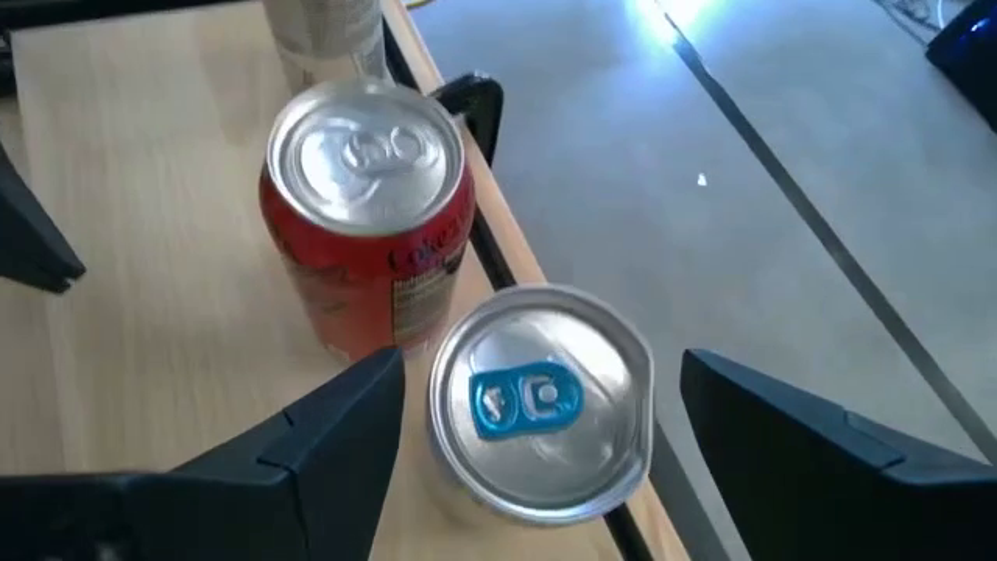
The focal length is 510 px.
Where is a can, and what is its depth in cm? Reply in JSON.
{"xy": [541, 381], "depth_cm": 10.9}
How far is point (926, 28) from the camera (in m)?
2.139
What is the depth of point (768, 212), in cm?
154.6
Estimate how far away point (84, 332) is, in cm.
22.6
